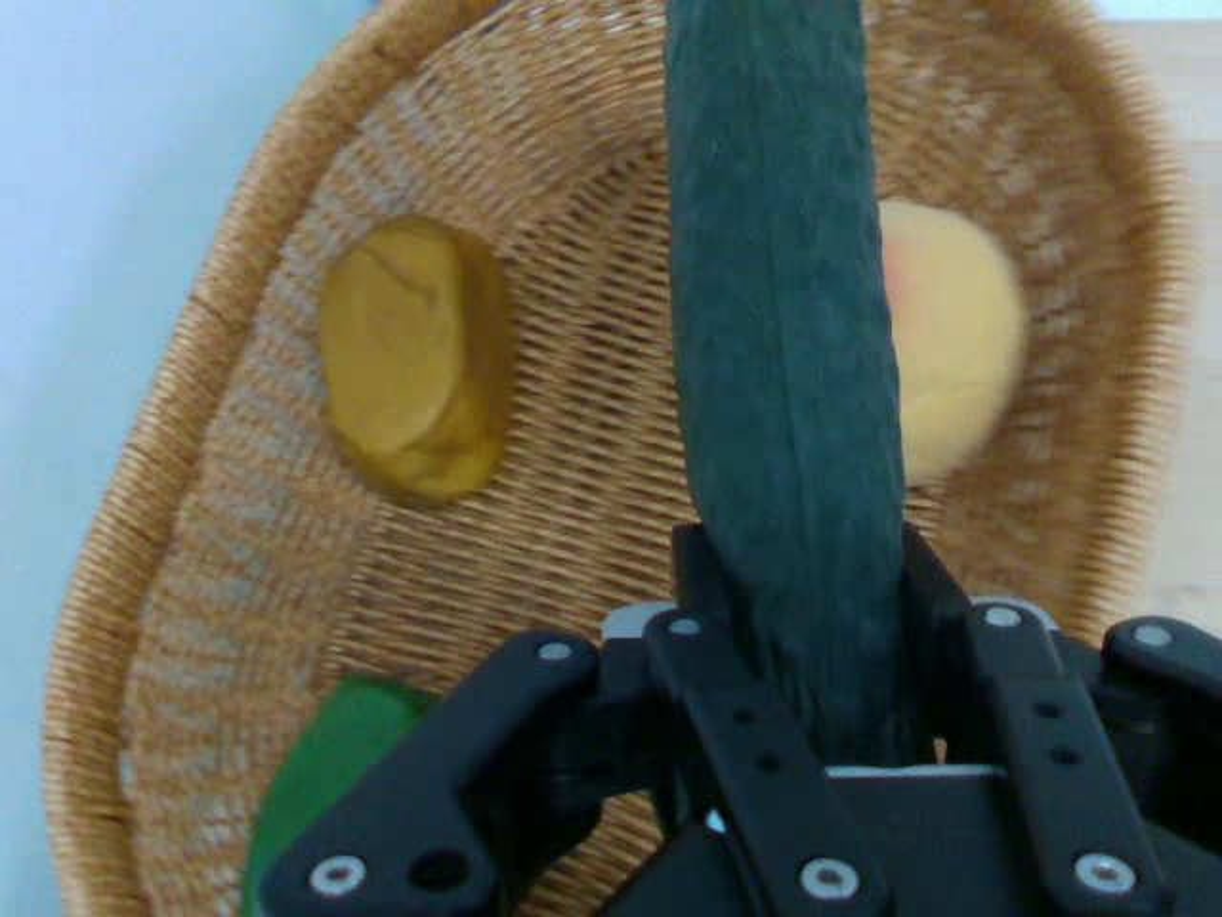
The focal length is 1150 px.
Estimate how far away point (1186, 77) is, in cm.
35.9
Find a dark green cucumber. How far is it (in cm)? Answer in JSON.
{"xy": [783, 365], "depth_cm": 17.2}
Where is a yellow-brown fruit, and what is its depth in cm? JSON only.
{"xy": [417, 356], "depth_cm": 33.0}
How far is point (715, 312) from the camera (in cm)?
17.9
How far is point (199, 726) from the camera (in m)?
0.34
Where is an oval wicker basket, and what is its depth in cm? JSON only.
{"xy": [231, 287], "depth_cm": 34.0}
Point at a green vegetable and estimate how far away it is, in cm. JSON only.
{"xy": [335, 767], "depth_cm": 28.5}
